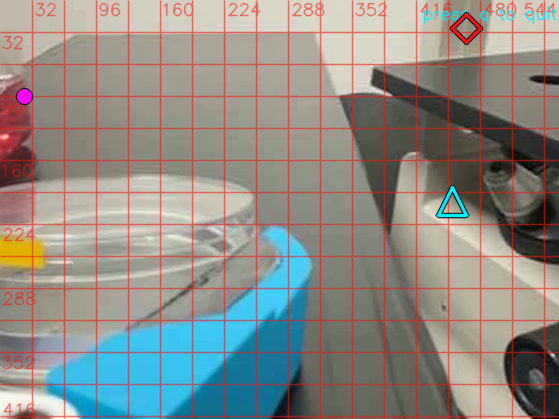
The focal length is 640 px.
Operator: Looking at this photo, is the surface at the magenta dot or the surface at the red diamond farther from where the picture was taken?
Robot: the surface at the red diamond
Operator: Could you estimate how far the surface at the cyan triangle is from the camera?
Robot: 429 millimetres
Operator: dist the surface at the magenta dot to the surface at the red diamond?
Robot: 301 millimetres
